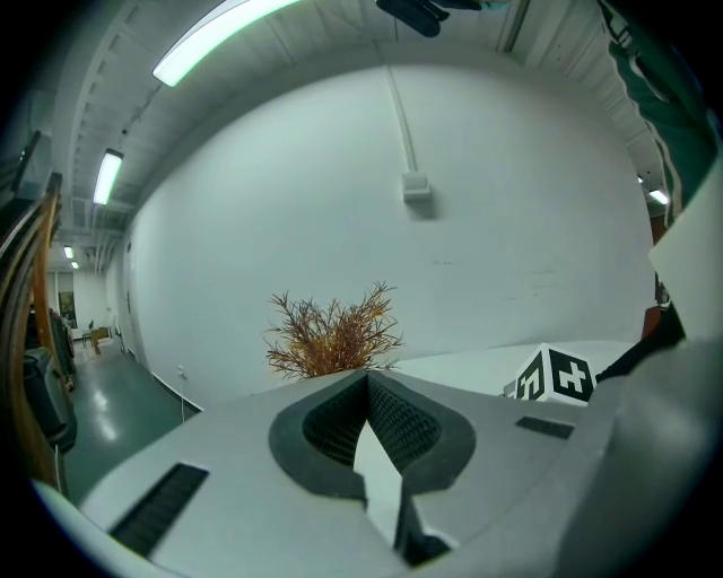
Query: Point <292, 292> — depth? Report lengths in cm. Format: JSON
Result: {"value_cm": 64.0}
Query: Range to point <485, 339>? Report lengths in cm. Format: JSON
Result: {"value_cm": 51.6}
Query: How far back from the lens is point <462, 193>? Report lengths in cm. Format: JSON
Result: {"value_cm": 50.9}
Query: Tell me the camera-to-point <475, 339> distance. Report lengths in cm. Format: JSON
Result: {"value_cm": 52.3}
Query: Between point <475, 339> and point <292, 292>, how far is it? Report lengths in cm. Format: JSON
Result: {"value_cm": 69.7}
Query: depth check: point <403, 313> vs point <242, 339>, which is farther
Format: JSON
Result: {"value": "point <242, 339>"}
